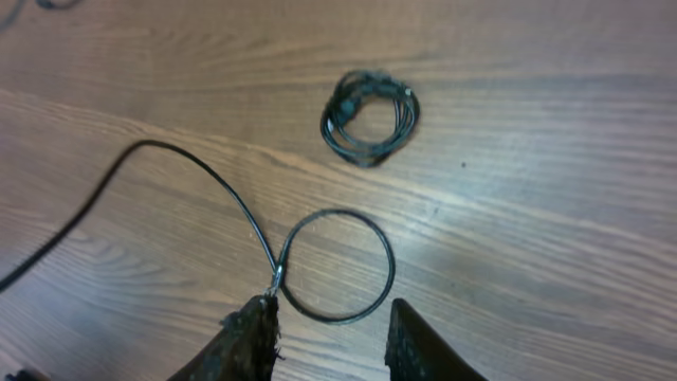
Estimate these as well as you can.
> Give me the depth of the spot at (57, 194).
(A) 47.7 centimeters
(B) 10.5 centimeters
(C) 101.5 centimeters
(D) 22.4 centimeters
(A)
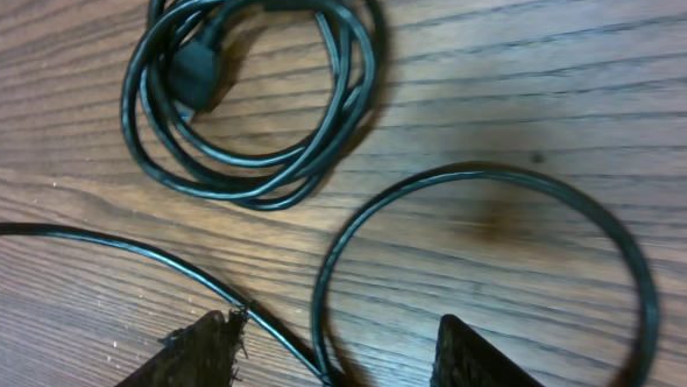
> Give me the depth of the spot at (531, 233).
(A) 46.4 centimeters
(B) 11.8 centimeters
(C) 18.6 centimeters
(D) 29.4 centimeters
(B)
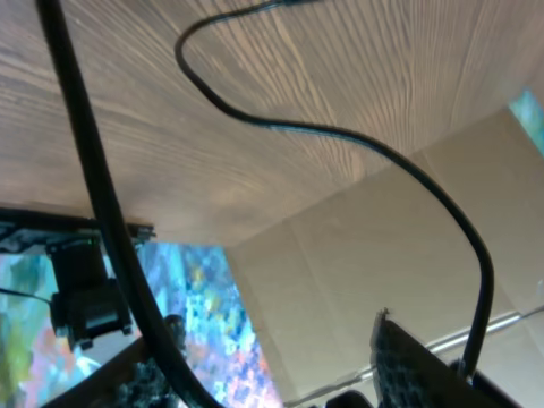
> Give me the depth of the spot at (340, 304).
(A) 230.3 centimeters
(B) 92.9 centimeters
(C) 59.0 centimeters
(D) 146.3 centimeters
(B)
